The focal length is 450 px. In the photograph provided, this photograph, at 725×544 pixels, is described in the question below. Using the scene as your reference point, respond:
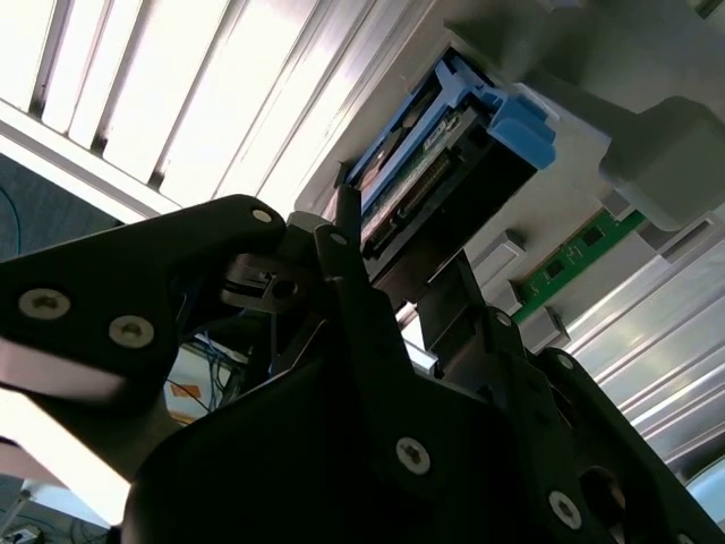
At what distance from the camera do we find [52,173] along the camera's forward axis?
296 millimetres

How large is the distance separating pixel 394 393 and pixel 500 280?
9.57 inches

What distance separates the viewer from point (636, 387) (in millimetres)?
356

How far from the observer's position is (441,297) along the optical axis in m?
0.135

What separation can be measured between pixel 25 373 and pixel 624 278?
1.064 feet

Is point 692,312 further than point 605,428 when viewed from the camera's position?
Yes

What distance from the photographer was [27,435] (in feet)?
0.217

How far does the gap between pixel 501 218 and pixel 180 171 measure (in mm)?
208

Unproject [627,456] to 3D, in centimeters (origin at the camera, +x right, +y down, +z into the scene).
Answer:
(5.6, 3.9, 9.3)

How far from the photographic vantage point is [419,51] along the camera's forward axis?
0.775 feet

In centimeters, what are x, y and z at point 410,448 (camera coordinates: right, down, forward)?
(0.7, 2.6, 6.5)

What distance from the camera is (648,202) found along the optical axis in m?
0.127

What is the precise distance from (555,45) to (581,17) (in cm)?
1.7

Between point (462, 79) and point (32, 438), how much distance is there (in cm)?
14.1

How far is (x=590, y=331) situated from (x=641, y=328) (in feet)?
0.117

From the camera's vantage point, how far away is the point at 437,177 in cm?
12.1

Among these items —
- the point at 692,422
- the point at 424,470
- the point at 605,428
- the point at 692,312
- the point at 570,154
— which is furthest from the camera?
the point at 692,422

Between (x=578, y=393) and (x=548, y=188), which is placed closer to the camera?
(x=578, y=393)

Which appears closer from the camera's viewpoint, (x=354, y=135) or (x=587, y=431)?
(x=587, y=431)

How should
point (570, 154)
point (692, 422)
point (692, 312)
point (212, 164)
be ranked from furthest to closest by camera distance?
point (692, 422), point (692, 312), point (212, 164), point (570, 154)

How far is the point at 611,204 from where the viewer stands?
10.27 inches

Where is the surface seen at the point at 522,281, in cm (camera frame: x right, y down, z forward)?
(10.9, 0.8, 30.1)

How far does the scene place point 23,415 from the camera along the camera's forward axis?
0.211ft
